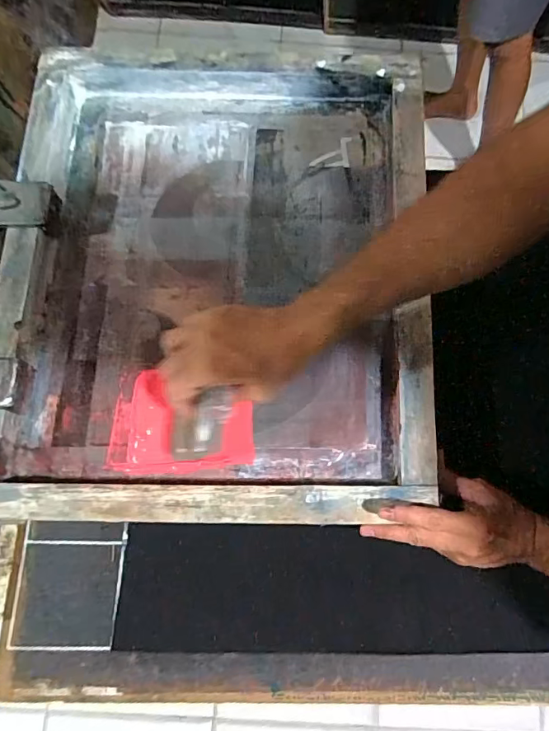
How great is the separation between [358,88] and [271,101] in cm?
11.3

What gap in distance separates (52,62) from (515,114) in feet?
3.395

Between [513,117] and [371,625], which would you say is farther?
[513,117]

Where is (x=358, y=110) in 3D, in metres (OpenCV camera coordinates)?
(0.116, -0.326, 0.625)

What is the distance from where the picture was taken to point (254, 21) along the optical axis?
1.698m

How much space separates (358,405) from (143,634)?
320 millimetres

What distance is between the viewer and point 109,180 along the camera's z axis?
63.4 cm

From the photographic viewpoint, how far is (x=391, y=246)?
1.237 feet

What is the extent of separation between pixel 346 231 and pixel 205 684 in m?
0.510

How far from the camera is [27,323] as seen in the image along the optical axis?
1.819 ft

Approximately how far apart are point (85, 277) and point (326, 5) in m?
1.498

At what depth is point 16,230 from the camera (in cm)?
58.1

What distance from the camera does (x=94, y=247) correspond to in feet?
1.969

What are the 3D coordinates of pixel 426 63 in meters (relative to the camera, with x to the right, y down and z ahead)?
(0.524, -0.991, 1.583)

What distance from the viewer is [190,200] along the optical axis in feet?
2.015

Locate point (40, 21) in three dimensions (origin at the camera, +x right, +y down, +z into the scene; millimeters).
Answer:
(-632, -959, 1526)

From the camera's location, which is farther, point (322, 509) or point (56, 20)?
point (56, 20)

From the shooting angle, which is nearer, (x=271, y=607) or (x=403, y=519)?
(x=403, y=519)

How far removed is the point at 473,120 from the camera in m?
1.422

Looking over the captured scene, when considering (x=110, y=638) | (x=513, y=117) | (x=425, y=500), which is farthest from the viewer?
(x=513, y=117)

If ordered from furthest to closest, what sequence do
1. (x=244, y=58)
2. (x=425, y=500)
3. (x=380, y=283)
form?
1. (x=244, y=58)
2. (x=425, y=500)
3. (x=380, y=283)

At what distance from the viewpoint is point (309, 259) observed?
0.562 m

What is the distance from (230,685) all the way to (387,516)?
0.232 meters
